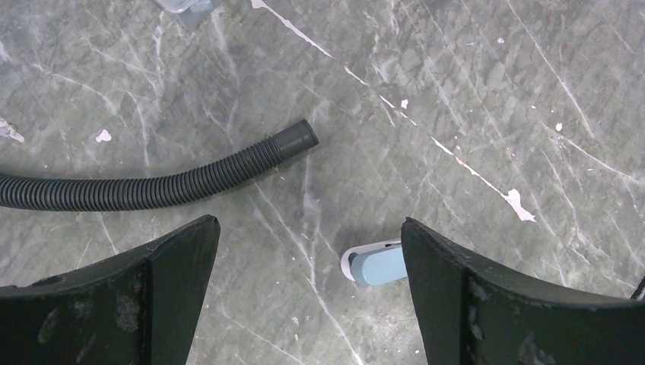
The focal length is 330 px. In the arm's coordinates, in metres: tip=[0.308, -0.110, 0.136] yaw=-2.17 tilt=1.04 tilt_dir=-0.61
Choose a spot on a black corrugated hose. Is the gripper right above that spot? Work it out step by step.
Black corrugated hose: pixel (27, 193)
Spot straight below the gripper: (311, 229)
Offset right in the picture ≈ -0.212 m
Offset up in the picture ≈ 0.023 m
Picture right, in the arm's axes = (cos(yaw), sin(yaw)) = (cos(-2.17), sin(-2.17)) = (-0.564, -0.826)
Picture up, in the arm's axes = (-sin(yaw), cos(yaw)) = (0.826, -0.564)
Move = offset right * picture right + offset up * picture up = -0.212 * (-0.564, -0.826) + 0.023 * (0.826, -0.564) = (0.139, 0.162) m
Target = tip + move = (0.308, -0.110) + (0.139, 0.162) = (0.447, 0.052) m
Length of the move = sqrt(0.139^2 + 0.162^2) = 0.213 m
Lined up (within 0.02 m)? 0.213 >= 0.02, so no
